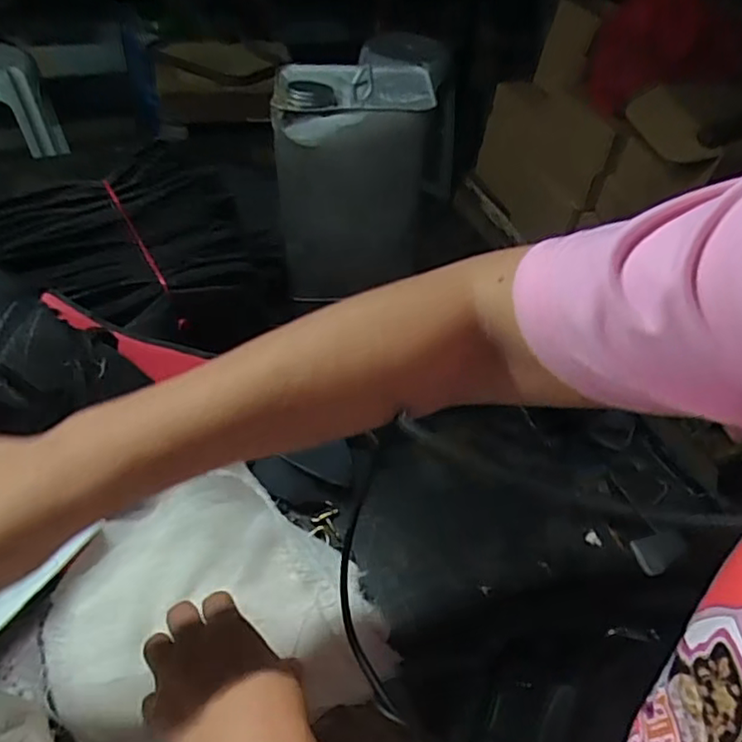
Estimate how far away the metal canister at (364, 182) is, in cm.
69.6
